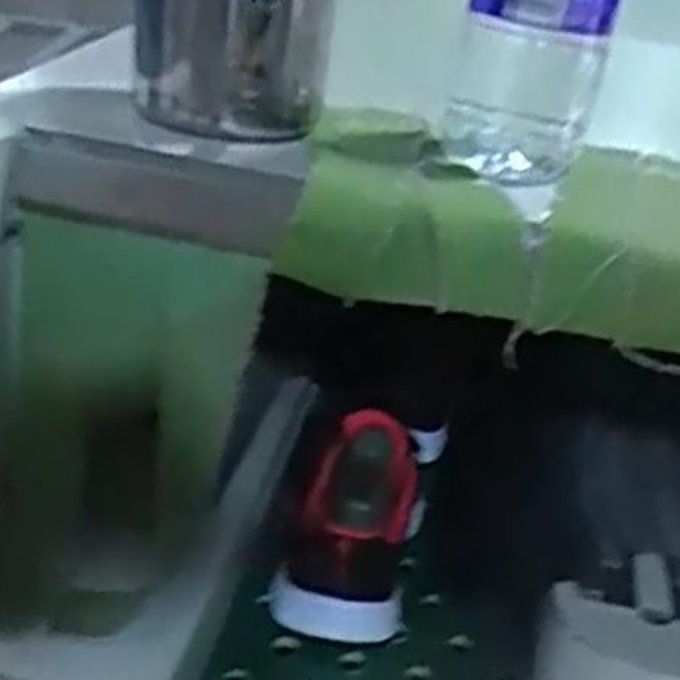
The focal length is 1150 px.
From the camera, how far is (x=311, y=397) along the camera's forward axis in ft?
2.53

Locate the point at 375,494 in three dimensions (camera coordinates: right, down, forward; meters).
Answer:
(0.018, 0.078, 0.582)

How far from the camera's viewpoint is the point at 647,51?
1.27 m

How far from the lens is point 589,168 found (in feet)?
1.68

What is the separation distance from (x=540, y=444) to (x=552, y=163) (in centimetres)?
24.9

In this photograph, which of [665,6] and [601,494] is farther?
[665,6]

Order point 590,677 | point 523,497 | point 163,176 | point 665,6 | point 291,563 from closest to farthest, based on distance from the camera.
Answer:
point 163,176 < point 590,677 < point 291,563 < point 523,497 < point 665,6

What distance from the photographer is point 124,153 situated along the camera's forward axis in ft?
1.54

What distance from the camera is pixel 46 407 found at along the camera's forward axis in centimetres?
48.5

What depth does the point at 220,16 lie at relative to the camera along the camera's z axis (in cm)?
49.7

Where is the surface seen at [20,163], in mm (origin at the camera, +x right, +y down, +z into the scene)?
(-129, -71, 463)

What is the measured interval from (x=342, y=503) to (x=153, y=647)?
0.450ft

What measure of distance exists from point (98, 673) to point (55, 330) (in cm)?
14.5

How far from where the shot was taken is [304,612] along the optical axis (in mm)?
584

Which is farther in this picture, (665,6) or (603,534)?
(665,6)

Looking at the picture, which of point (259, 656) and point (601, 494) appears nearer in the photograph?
point (259, 656)

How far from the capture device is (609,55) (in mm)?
1266

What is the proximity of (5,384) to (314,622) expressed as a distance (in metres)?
0.21

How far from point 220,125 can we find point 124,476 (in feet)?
0.53

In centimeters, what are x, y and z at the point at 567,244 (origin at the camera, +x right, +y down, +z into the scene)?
(8.5, -3.5, 43.8)

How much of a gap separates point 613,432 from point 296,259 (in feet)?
1.12

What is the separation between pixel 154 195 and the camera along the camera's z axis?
0.48 m

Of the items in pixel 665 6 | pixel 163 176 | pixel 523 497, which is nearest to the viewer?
pixel 163 176
